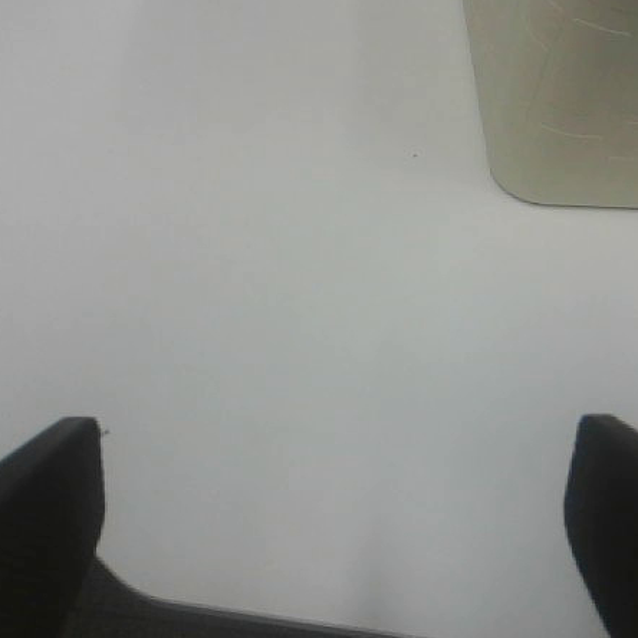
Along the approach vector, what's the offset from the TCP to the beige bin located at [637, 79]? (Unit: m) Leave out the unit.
0.216
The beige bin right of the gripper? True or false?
true
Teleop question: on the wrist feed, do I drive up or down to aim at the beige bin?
up
